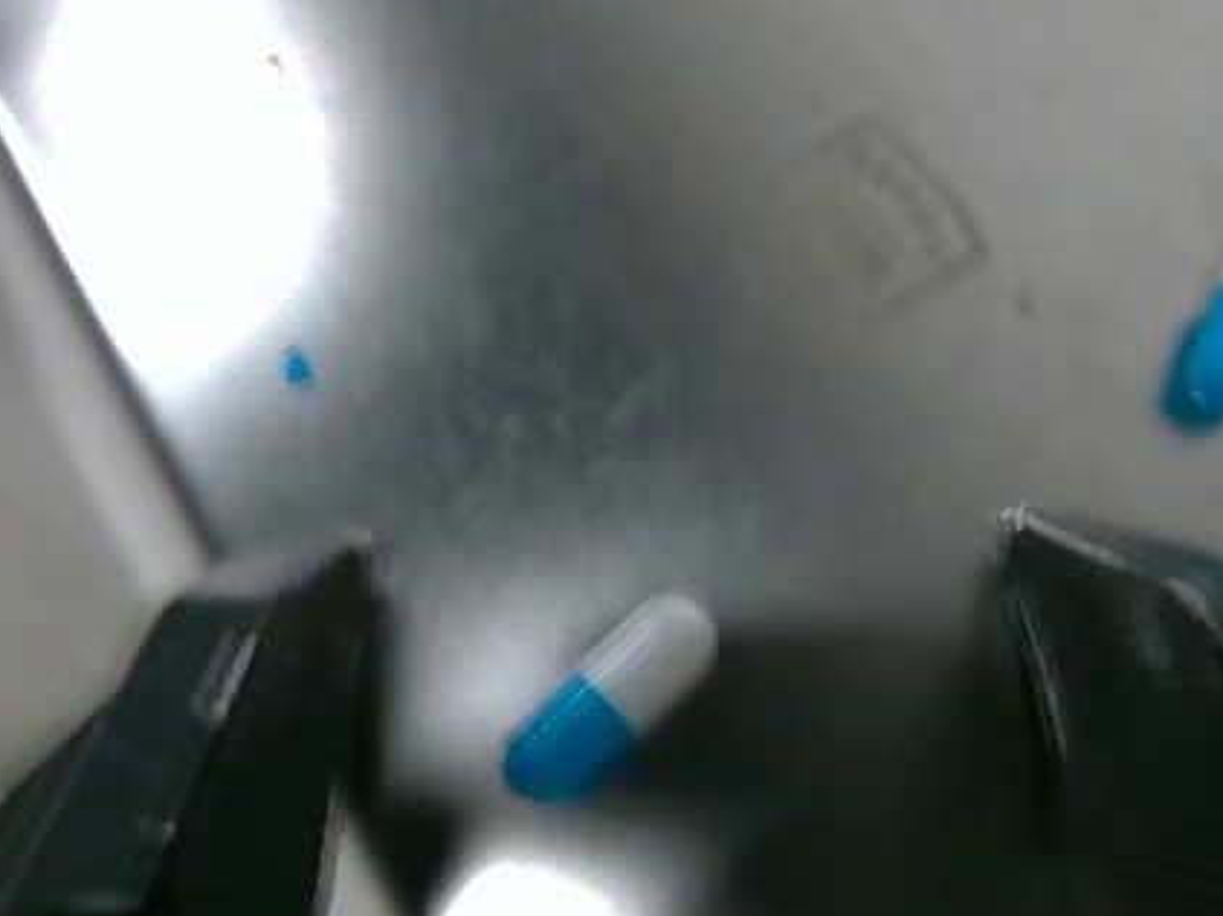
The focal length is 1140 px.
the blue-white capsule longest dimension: 2 centimeters
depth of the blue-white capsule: 10 centimeters
